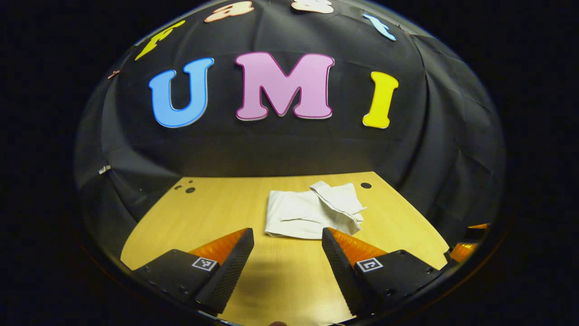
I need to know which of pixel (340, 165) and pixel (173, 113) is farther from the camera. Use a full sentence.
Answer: Of pixel (340, 165) and pixel (173, 113), the one with the larger depth is pixel (340, 165).
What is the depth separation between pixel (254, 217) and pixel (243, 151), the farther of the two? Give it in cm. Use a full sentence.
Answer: Relative to pixel (254, 217), pixel (243, 151) is further back by 12.7 centimetres.
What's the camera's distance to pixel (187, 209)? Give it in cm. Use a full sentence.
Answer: The camera is separated from pixel (187, 209) by 43.9 centimetres.
